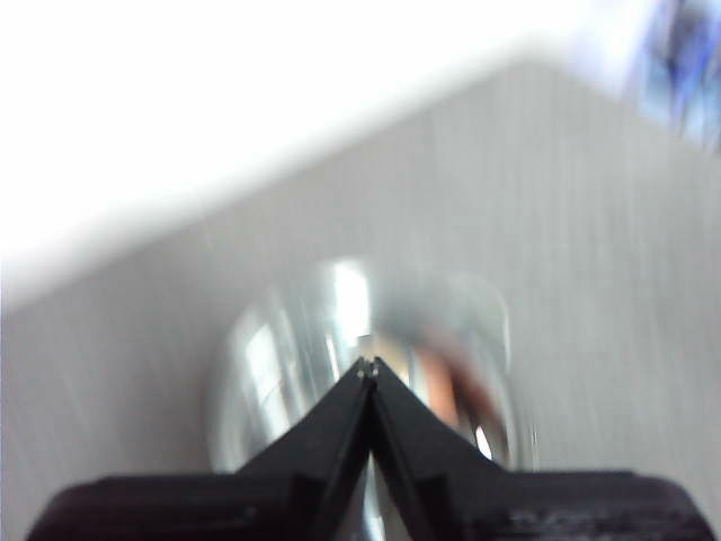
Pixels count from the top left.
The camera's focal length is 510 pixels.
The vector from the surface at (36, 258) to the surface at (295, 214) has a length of 31.4 cm.
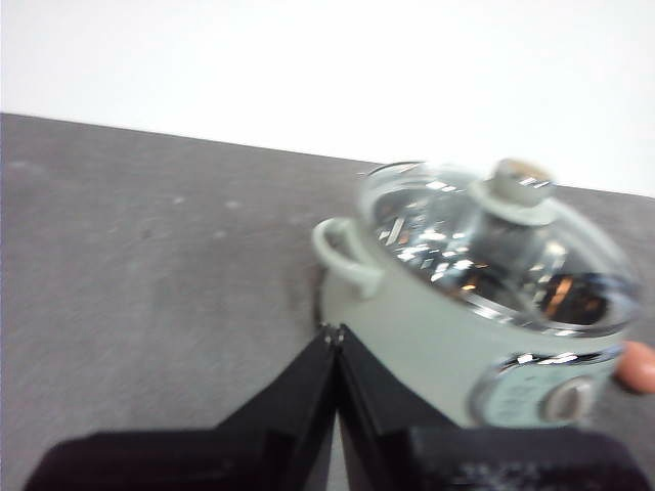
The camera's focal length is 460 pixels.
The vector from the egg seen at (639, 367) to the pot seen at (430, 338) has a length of 28.5 cm.
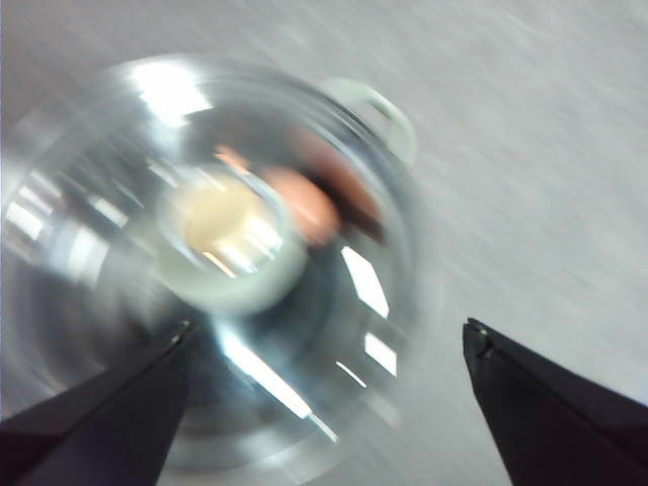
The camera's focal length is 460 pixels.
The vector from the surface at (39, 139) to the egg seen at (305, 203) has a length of 15.9 cm.
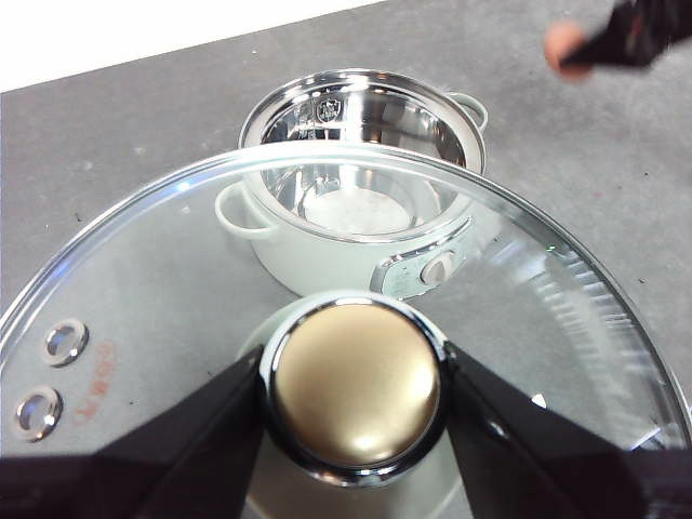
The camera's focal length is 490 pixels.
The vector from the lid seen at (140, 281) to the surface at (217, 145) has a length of 23.7 cm.
